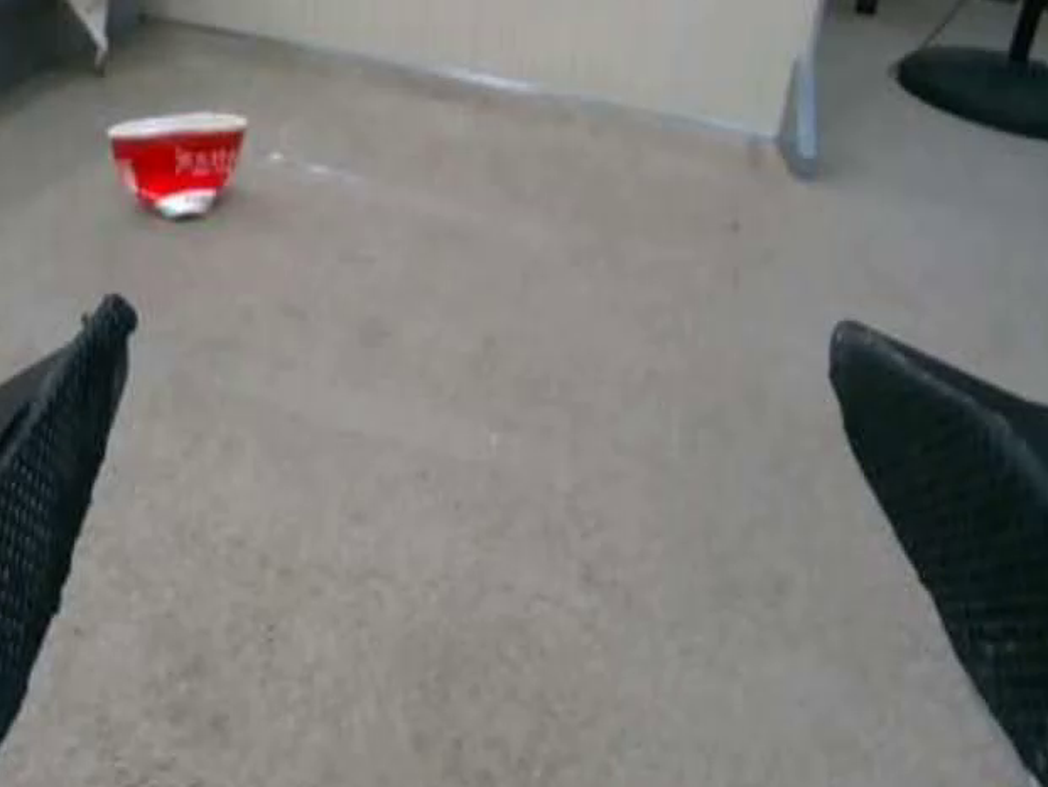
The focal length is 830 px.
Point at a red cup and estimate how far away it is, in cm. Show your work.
Pixel: (174, 161)
Edge pixels: (119, 172), (238, 160)
Span in pixels = sqrt((238 - 119)^2 + (172 - 160)^2) = 120 px
Actual span ≈ 13.6 cm
Distance from the camera = focal length * actual span / span in pixels = 830 * 13.6 / 120 = 94.1 cm
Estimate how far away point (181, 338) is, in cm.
77.9
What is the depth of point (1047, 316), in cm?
95.7
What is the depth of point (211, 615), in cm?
52.8
